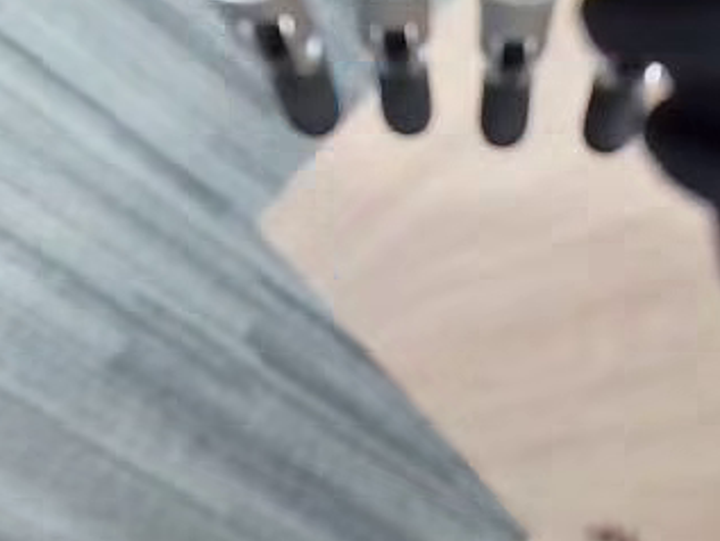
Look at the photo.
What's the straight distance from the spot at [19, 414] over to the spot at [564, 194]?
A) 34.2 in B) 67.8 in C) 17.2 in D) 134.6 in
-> C)
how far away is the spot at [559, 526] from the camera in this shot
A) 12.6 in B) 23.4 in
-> B)
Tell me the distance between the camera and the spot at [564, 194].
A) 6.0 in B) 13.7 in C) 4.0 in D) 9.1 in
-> B)
